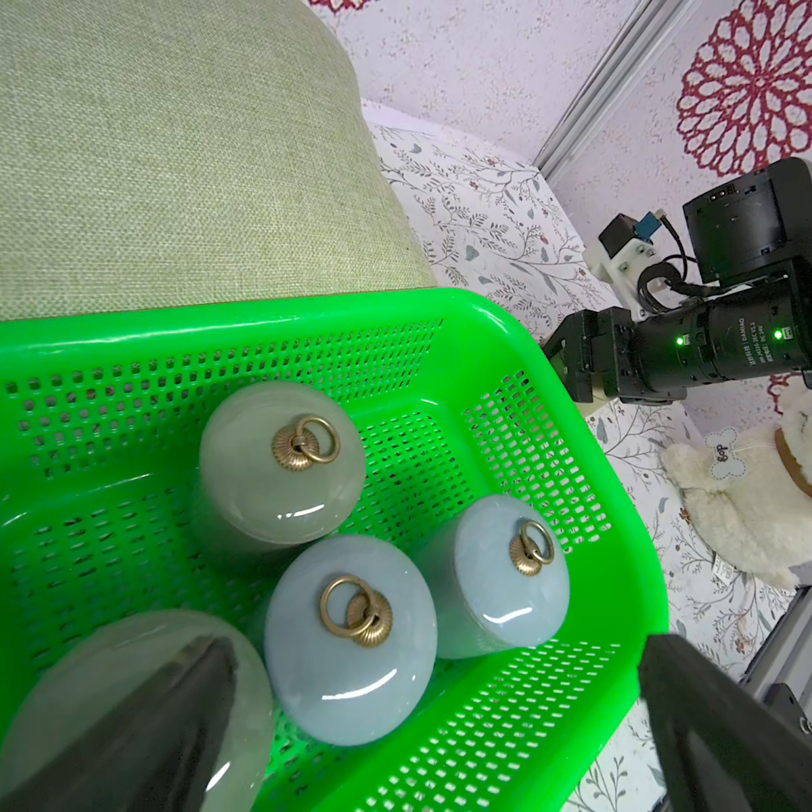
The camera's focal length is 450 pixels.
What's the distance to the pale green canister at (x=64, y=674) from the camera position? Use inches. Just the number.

5.7

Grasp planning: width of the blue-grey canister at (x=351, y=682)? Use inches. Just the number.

2.9

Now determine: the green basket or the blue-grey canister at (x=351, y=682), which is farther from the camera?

green basket

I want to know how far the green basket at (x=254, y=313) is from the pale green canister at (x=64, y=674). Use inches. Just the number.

6.1

